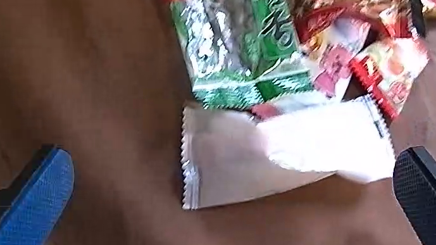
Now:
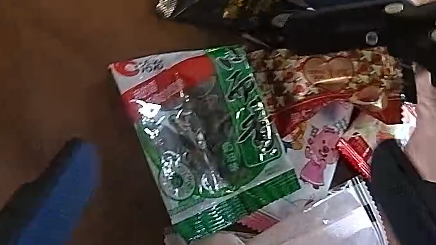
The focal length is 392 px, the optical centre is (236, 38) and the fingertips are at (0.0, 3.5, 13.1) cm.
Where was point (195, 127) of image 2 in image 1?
[222, 18]
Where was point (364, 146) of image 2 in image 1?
[376, 70]
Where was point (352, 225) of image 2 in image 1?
[361, 136]
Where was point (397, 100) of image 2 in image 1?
[405, 18]
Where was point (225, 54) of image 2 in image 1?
out of view
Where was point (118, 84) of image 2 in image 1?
out of view
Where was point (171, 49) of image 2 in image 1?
out of view
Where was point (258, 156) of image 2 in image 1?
[276, 50]
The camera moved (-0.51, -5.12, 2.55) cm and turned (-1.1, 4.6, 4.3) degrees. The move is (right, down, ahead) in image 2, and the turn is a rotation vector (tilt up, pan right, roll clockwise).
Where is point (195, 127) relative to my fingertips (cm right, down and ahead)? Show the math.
Same point in image 1: (222, 18)
Lens distortion: small
Without the rotation = (222, 18) rotated by (1.1, -4.6, -4.3) degrees = (189, 13)
Shift in y = 13 − 127 = -114 px
Pixels from centre = 13 − 38 = -25 px
Depth = (focal length × move down − pixels from centre × move ahead) ÷ shift = (392 × (-5.12) − (-25) × 2.55) ÷ (-114) = (-2007.04 − (-63.75)) ÷ (-114) = -1943.29 ÷ (-114) = 17.0 cm
Right of the camera = (x − centre x) × depth ÷ focal length = (195 − 236) × 17.0 ÷ 392 = -1.8 cm
Down from the camera = (y − centre y) × depth ÷ focal length = (127 − 38) × 17.0 ÷ 392 = 3.9 cm
Offset = (right, down, depth) − fingertips = (-1.8, 3.9, 17.0) − (0.0, 3.5, 13.1) = (-1.8, 0.4, 3.9) cm
Between the fingers? no
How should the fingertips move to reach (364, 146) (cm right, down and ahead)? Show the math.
Same point in image 1: (376, 70)
Lens distortion: too large to triangulate
Depth ≈ 20.6 cm
Right of the camera ≈ 7.2 cm
Down from the camera ≈ 6.1 cm
Offset = (right, down, depth) − fingertips = (7.2, 6.1, 20.6) − (0.0, 3.5, 13.1) = (7.2, 2.6, 7.5) cm
Between the fingers? no
